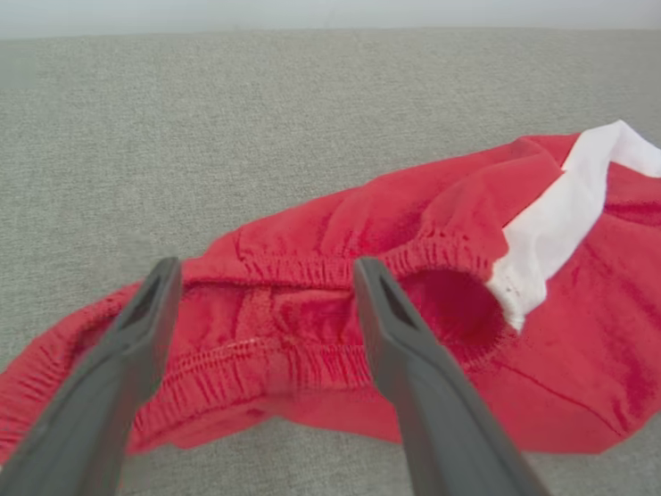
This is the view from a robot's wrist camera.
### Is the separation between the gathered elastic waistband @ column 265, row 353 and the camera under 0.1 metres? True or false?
false

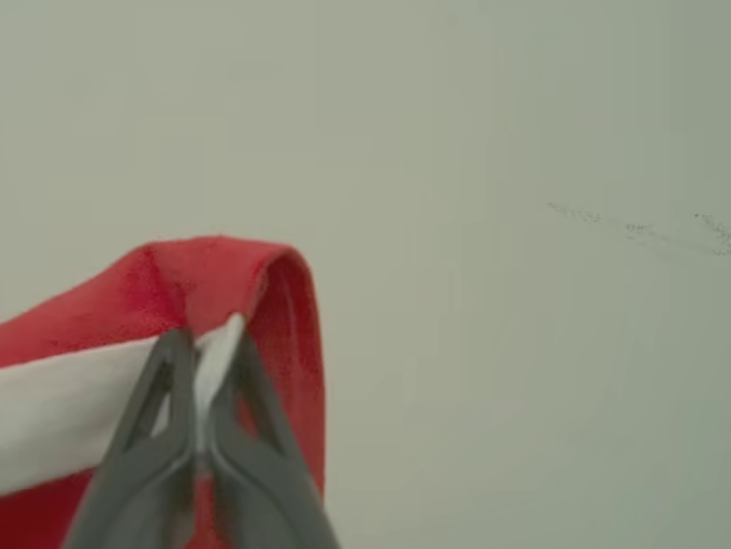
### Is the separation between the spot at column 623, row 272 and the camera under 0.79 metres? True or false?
true

